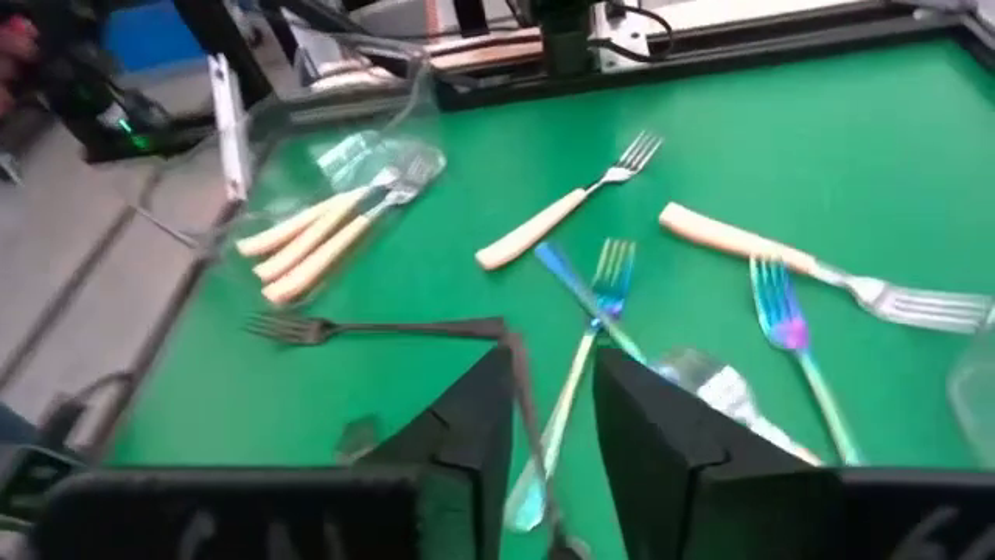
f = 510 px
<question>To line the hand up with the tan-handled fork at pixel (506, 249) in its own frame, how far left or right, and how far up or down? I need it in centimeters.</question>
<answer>Left 0.5 centimeters, down 6.4 centimeters.</answer>
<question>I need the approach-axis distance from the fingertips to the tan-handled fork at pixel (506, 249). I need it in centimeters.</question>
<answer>About 29.7 centimeters.</answer>
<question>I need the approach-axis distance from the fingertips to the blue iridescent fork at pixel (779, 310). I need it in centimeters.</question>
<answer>About 21.7 centimeters.</answer>
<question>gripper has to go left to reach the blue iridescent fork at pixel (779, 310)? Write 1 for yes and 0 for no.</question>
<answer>0</answer>
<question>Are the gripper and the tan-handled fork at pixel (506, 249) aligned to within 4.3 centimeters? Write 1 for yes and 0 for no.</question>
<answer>0</answer>
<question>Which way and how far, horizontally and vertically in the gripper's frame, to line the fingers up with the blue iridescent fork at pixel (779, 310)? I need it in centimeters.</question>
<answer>Right 18.0 centimeters, down 8.2 centimeters.</answer>
